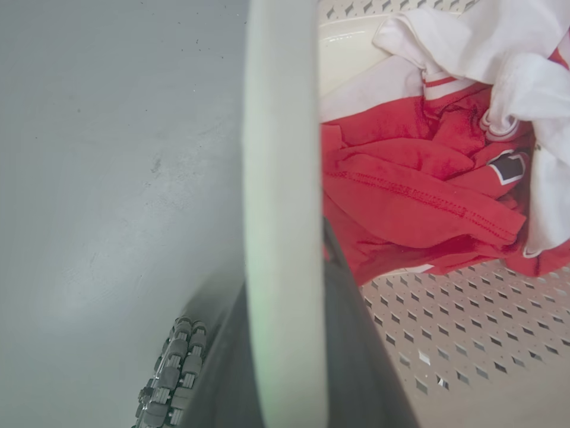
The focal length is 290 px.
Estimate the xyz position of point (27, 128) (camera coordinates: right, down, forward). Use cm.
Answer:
(-17.8, -5.9, 20.4)

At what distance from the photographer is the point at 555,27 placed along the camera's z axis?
0.161 m

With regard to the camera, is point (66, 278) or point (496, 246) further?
point (66, 278)

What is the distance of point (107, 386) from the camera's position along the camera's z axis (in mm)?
267

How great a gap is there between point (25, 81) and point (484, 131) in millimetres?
314

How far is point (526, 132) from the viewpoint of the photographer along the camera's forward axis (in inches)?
6.89

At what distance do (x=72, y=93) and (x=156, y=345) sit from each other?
0.206 m

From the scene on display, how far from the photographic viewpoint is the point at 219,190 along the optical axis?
22.8 centimetres

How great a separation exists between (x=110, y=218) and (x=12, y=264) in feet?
0.278

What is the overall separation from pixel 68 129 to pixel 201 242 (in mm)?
122

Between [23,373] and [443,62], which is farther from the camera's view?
[23,373]

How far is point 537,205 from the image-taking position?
17.7 centimetres

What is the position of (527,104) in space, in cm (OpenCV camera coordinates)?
(14.4, -6.5, 15.7)

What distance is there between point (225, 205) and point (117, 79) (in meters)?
0.113

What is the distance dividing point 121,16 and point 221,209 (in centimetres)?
14.6

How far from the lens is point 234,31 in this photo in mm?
195

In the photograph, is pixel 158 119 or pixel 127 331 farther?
pixel 127 331

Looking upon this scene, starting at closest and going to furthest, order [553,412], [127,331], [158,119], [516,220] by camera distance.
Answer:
1. [553,412]
2. [516,220]
3. [158,119]
4. [127,331]

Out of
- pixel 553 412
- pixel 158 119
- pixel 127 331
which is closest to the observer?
pixel 553 412

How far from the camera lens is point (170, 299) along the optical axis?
247mm

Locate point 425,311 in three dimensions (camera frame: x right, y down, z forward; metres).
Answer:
(0.102, 0.071, 0.206)

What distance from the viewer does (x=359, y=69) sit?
208mm

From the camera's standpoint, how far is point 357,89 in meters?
0.209
